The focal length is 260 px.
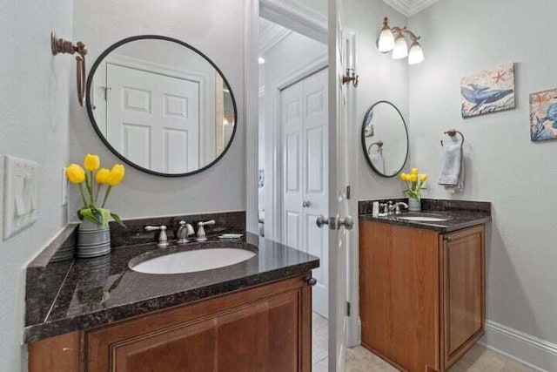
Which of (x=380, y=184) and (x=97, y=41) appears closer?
(x=97, y=41)

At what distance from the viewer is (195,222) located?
49.9 inches

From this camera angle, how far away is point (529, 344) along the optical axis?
66.6 inches

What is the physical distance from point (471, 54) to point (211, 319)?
2.50 m

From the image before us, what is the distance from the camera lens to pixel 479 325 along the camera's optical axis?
5.97 ft

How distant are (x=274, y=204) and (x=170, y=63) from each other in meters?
1.80

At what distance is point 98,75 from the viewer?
110cm

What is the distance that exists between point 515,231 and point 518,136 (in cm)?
64

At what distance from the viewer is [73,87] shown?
104 cm

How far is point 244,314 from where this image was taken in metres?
0.76

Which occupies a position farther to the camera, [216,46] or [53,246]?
[216,46]

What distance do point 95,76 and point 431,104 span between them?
2.35 metres

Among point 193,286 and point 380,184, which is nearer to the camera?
point 193,286

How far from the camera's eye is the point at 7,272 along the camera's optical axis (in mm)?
400

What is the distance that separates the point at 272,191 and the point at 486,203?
181 centimetres

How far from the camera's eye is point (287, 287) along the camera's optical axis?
33.4 inches

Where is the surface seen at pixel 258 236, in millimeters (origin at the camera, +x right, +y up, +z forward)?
(-98, -243, 1271)

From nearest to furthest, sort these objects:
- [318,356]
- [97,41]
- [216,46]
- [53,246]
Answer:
[53,246] < [97,41] < [216,46] < [318,356]

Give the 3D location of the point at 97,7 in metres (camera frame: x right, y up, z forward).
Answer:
(-0.75, 0.74, 1.09)

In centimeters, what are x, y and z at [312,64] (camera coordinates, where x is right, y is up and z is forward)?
(30, 105, 229)

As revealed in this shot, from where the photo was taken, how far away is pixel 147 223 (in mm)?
1154

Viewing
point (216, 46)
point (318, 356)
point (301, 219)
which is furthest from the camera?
point (301, 219)

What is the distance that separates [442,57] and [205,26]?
1925 mm
